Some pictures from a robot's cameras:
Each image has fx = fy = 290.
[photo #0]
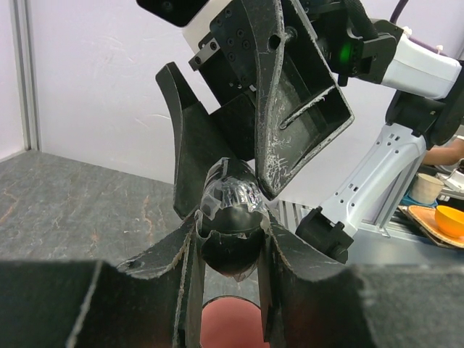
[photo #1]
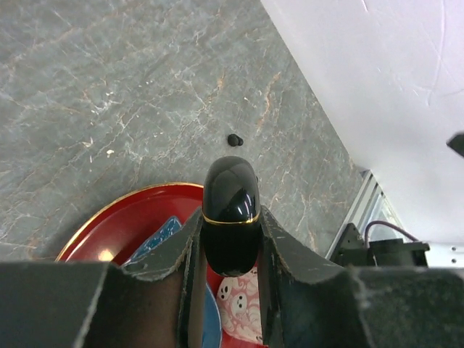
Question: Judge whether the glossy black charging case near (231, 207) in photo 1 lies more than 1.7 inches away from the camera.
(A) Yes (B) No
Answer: A

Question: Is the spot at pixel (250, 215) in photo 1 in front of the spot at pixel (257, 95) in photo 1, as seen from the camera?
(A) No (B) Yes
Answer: B

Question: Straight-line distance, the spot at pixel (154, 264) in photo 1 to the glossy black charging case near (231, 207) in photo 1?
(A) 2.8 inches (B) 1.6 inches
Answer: B

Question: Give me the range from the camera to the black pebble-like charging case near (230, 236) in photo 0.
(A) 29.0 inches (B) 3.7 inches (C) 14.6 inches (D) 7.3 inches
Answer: B

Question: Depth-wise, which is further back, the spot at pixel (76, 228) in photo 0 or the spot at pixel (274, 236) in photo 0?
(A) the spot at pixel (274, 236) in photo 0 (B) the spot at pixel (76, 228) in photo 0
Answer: B

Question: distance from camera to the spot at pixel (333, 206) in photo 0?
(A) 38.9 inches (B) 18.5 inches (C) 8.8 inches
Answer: B

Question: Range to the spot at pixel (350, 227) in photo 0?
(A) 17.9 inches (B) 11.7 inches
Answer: A

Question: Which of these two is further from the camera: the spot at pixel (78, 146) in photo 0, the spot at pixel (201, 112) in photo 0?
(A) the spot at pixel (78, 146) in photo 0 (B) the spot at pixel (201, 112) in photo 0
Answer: A

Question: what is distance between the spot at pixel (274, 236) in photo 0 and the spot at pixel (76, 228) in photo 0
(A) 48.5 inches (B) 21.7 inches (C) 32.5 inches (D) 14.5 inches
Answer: B

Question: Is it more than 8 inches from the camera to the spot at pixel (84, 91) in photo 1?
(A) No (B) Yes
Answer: B

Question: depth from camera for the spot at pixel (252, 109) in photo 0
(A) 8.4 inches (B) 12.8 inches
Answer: A

